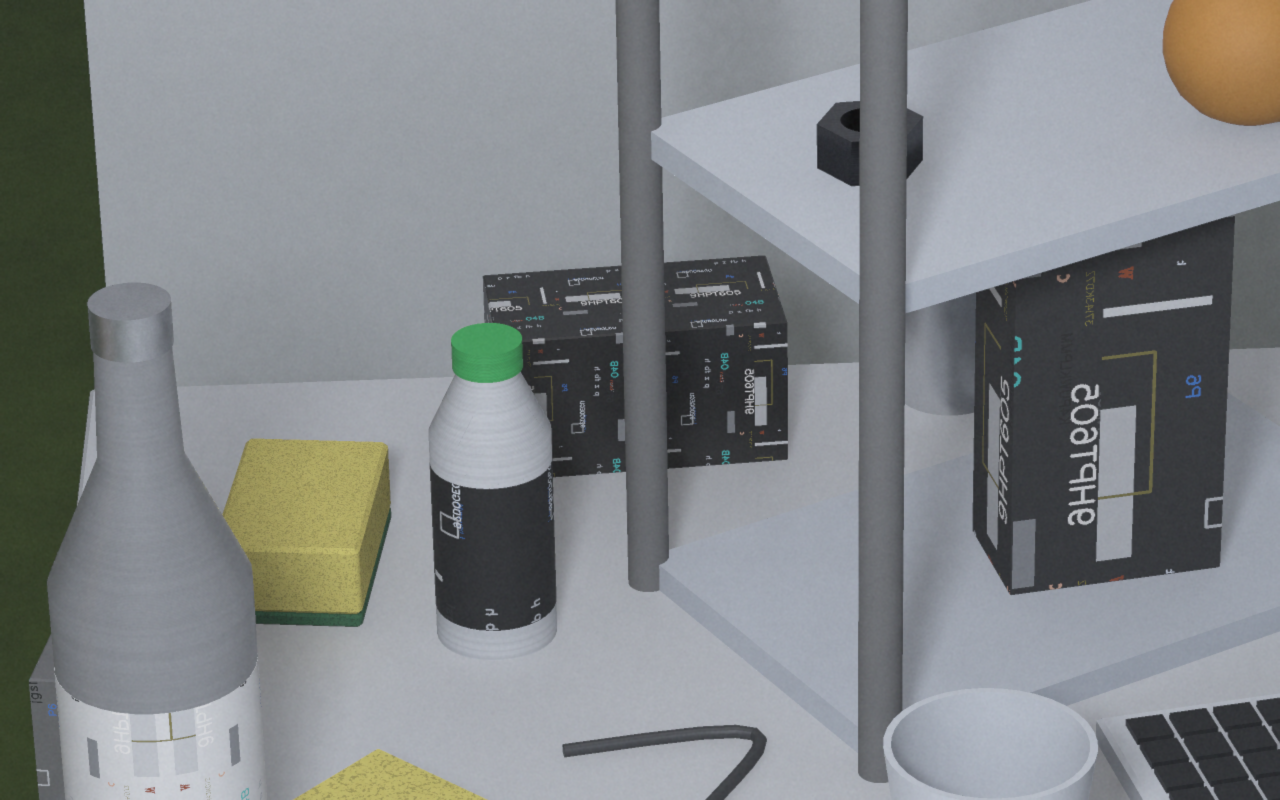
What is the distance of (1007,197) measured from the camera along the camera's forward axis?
2042 millimetres

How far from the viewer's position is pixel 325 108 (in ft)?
8.506

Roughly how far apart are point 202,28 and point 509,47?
0.158 meters

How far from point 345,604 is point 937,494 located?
276 mm

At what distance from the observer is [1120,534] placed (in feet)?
7.125

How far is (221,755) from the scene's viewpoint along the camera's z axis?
186.1cm

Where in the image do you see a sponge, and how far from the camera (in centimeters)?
(311, 527), 218.5 centimeters

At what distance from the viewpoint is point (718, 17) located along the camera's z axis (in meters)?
2.577

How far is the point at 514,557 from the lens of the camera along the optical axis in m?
2.137

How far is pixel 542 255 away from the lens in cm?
263.8

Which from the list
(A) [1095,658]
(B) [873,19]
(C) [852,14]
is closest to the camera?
(B) [873,19]

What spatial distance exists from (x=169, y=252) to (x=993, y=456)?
2.018ft

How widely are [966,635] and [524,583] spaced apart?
7.50 inches

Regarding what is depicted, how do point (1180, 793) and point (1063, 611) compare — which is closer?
point (1180, 793)

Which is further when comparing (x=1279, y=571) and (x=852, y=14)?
(x=852, y=14)

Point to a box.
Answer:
(1105, 414)

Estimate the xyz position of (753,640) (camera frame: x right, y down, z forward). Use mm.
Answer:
(49, 103, 2145)

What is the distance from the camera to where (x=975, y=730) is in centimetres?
196.3

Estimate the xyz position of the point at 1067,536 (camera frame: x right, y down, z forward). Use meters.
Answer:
(0.185, 0.059, 2.166)
